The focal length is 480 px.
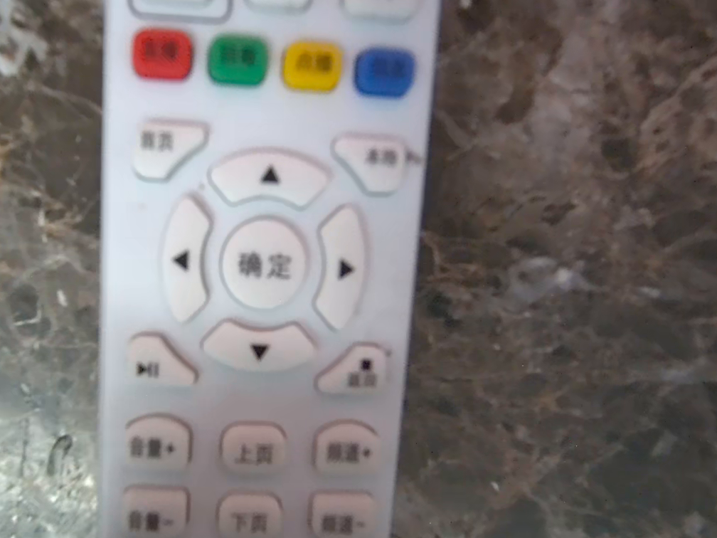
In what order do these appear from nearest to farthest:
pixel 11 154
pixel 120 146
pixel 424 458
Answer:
pixel 120 146
pixel 11 154
pixel 424 458

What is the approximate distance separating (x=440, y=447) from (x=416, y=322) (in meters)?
0.03

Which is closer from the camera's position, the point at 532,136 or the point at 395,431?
the point at 395,431

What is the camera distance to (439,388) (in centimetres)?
11.1

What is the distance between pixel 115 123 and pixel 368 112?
0.118 feet

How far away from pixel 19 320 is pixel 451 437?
9.6 cm

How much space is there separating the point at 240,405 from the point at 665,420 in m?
0.10

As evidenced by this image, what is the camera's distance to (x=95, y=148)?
87mm

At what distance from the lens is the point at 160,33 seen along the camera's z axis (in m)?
0.06

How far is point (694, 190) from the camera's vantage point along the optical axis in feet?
0.41

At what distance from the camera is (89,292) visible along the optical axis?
0.09 meters

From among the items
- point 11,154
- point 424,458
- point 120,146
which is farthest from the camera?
point 424,458

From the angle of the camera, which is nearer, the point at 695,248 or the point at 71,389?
the point at 71,389

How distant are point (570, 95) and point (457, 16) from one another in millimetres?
28

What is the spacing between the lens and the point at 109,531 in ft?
0.21

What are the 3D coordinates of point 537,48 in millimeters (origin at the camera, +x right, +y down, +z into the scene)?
(33, -40, 112)

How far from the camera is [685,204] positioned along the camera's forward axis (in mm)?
123

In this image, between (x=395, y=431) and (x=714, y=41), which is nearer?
(x=395, y=431)

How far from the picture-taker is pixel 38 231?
85 mm

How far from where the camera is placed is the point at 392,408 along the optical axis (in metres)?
0.07

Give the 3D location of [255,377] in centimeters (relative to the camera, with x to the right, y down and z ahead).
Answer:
(-1.5, 1.5, 6.8)

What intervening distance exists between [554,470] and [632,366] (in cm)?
2.7

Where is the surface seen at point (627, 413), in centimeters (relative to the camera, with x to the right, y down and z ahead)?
(5.7, 3.1, 12.4)
